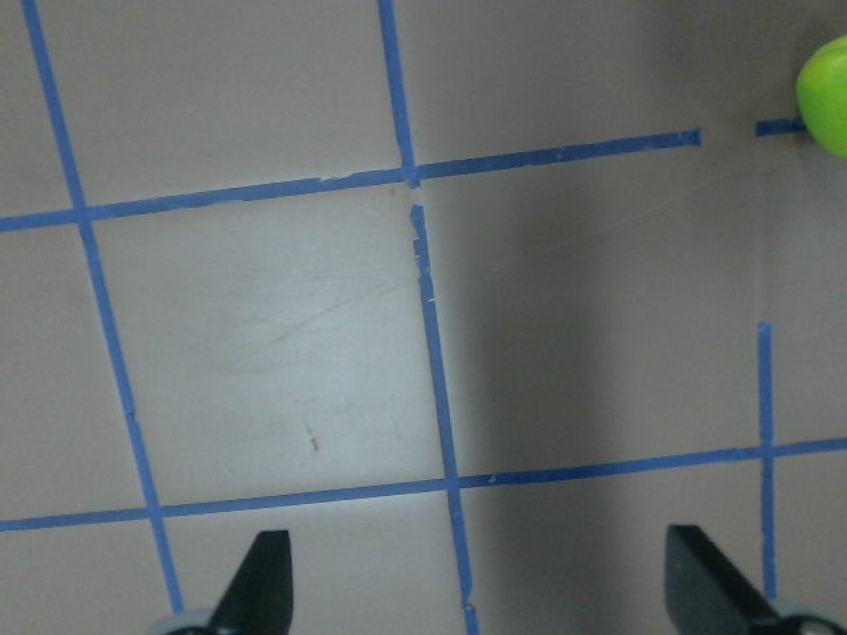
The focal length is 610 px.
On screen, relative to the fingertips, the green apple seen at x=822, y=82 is higher.
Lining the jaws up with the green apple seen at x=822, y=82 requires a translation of 22.3cm right and 17.5cm up.
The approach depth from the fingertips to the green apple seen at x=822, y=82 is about 22.9cm.
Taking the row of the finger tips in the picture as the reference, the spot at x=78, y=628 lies below it.
